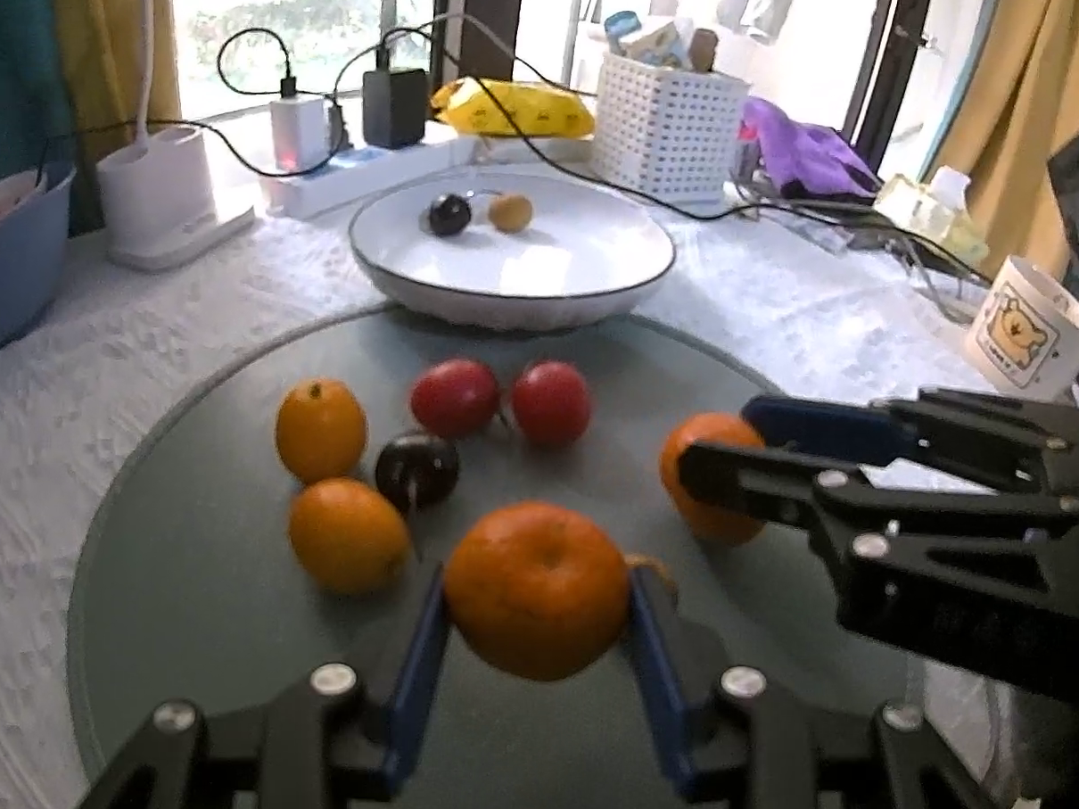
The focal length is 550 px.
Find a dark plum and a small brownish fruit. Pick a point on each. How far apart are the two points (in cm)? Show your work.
Dark plum: pixel (415, 469), depth ≈ 16.8 cm
Small brownish fruit: pixel (650, 568), depth ≈ 11.4 cm
Gap across the image ≈ 6.5 cm
Depth gap = 16.8 - 11.4 = 5.4 cm
Distance = √(gap across the image² + depth gap²) = √(6.5² + 5.4²) = 8.5 cm
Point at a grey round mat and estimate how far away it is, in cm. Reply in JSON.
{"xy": [200, 581], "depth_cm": 15.0}
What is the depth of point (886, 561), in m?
0.080
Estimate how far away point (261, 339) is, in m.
0.242
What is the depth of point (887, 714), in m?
0.063
